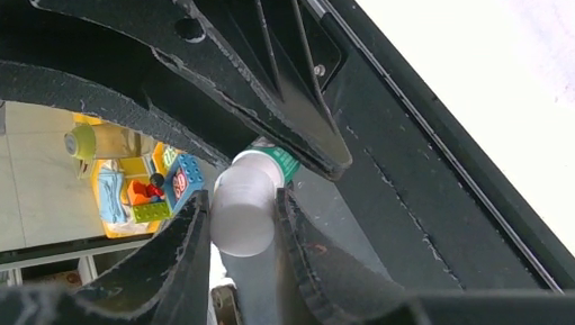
Question: What's the distance from my viewpoint to the point at 156,237? (Unit: centimeters) A rough figure will do. Just the number.
Answer: 10

Question: How far is the point at 222,7 from me, looking through this camera? (Unit: centimeters) A rough figure will do. Just the number.
Answer: 17

Question: Compare the depth of the point at 459,62 and the point at 290,63. Which is farther?
Answer: point at 459,62

